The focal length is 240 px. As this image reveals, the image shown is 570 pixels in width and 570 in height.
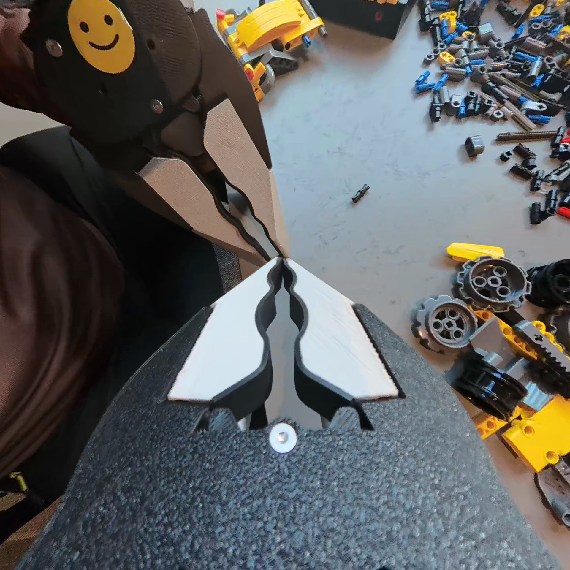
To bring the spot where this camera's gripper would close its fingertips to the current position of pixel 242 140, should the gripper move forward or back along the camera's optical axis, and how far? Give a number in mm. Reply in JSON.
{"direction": "back", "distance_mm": 19}

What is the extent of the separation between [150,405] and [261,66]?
25.2 cm

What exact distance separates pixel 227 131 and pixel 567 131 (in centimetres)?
26.9

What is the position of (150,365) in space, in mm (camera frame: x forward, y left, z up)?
(72, 40, -24)

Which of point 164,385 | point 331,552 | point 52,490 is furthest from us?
point 52,490

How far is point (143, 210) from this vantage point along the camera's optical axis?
329 millimetres

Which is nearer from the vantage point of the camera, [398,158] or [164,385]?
[164,385]

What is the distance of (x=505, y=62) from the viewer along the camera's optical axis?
19.8 centimetres

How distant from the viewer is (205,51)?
115 millimetres

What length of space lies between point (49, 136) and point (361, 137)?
0.397 metres

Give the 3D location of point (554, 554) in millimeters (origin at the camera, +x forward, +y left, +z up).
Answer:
(142, -160, -159)

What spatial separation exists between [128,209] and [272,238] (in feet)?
0.921

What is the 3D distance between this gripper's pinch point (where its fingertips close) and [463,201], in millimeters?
154

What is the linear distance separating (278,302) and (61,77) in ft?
0.531

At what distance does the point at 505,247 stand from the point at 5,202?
41.5 cm

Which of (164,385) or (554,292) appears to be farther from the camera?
(554,292)

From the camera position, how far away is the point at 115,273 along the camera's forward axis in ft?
0.949

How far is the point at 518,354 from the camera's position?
0.163 meters

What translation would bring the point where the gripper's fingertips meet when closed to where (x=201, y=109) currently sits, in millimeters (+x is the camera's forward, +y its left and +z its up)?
(-26, 44, 79)

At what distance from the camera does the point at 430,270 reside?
0.179 m

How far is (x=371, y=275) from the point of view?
0.594 ft

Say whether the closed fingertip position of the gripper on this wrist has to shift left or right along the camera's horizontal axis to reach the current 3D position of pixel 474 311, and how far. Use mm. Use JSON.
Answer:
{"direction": "right", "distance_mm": 130}

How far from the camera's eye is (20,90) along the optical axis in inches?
8.13

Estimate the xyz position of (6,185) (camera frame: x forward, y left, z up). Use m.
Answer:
(0.221, 0.258, 0.092)

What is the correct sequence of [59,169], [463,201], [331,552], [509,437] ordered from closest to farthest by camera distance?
[331,552] < [509,437] < [463,201] < [59,169]

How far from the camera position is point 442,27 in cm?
21.5
